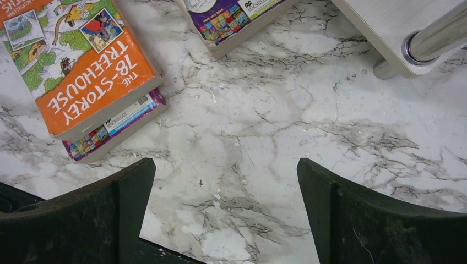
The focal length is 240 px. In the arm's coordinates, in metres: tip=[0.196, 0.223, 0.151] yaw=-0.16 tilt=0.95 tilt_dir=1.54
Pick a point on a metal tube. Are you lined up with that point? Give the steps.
Metal tube: pixel (443, 36)
Spot straight below the gripper: (248, 156)
Error right in the image ≈ 0.150 m
Error up in the image ≈ 0.086 m
Image right, in the arm's axes = (cos(yaw), sin(yaw)) = (cos(-0.16), sin(-0.16)) = (0.987, -0.159)
Image up, in the arm's axes = (-sin(yaw), cos(yaw)) = (0.159, 0.987)
Move = error right × image right + error up × image up = 0.150 × (0.987, -0.159) + 0.086 × (0.159, 0.987) = (0.162, 0.061) m
Goal = tip + move = (0.196, 0.223) + (0.162, 0.061) = (0.358, 0.284) m
Distance to move = √(0.162² + 0.061²) = 0.173 m
Lined up (within 0.02 m)? 0.173 ≥ 0.02, so no
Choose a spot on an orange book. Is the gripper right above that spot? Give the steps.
Orange book: pixel (88, 72)
Spot straight below the gripper: (248, 156)
Error right in the image ≈ -0.171 m
Error up in the image ≈ 0.094 m
Image right, in the arm's axes = (cos(yaw), sin(yaw)) = (cos(-0.16), sin(-0.16)) = (0.987, -0.159)
Image up, in the arm's axes = (-sin(yaw), cos(yaw)) = (0.159, 0.987)
Move = error right × image right + error up × image up = -0.171 × (0.987, -0.159) + 0.094 × (0.159, 0.987) = (-0.154, 0.120) m
Goal = tip + move = (0.196, 0.223) + (-0.154, 0.120) = (0.042, 0.343) m
Distance to move = √((-0.154)² + 0.120²) = 0.195 m
Lined up (within 0.02 m)? 0.195 ≥ 0.02, so no
